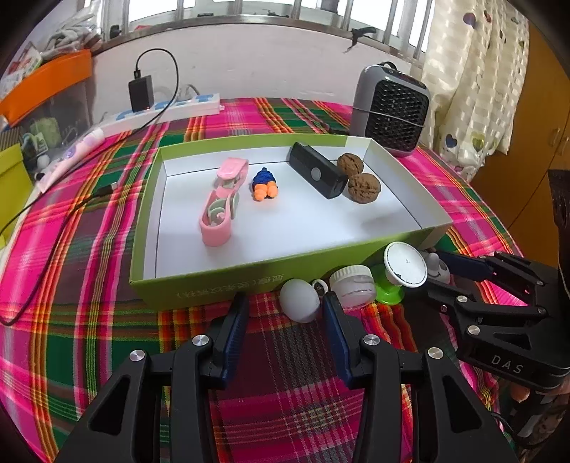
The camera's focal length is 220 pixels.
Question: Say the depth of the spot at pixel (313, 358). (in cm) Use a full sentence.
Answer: The spot at pixel (313, 358) appears at a camera distance of 11.1 centimeters.

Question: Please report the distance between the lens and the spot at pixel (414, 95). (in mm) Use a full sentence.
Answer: The camera is separated from the spot at pixel (414, 95) by 209 millimeters.

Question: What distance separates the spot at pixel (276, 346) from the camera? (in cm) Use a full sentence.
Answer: Relative to the camera, the spot at pixel (276, 346) sits at a depth of 11.4 centimeters.

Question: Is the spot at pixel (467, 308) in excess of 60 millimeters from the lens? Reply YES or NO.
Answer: YES

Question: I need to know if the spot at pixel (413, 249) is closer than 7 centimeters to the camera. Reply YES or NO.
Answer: NO

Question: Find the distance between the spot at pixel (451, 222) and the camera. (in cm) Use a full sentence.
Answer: The spot at pixel (451, 222) lies at roughly 15.1 centimeters from the camera.

